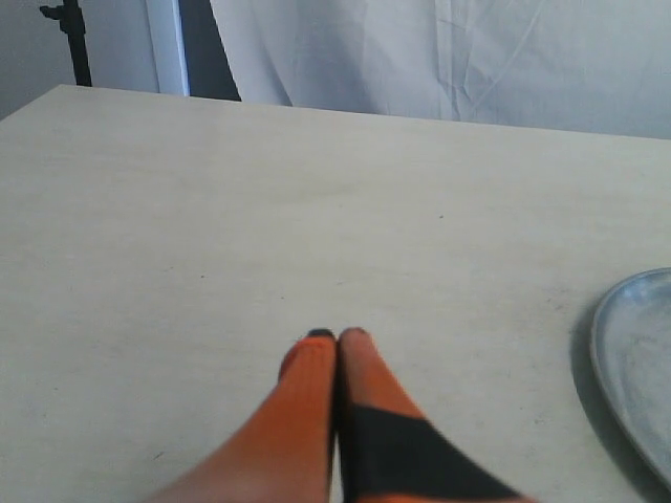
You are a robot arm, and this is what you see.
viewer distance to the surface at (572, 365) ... 331 mm.
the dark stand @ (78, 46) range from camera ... 711 mm.
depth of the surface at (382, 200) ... 479 mm.
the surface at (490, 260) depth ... 415 mm.
